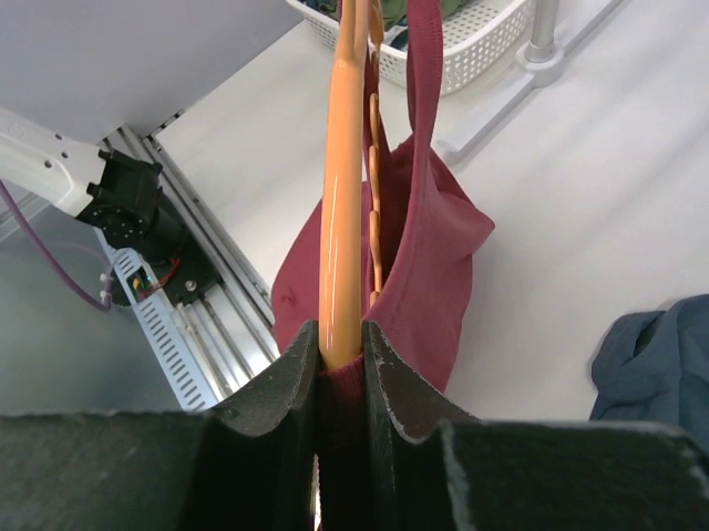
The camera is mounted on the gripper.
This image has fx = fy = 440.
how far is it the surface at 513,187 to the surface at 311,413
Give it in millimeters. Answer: About 459 millimeters.
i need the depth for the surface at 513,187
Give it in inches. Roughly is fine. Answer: About 19 inches.
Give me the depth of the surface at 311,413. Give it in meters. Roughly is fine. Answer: About 0.09 meters.
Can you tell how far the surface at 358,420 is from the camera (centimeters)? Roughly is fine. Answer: About 11 centimeters.
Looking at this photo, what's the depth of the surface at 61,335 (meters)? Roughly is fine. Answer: About 0.58 meters.
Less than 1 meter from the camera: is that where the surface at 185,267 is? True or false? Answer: True.
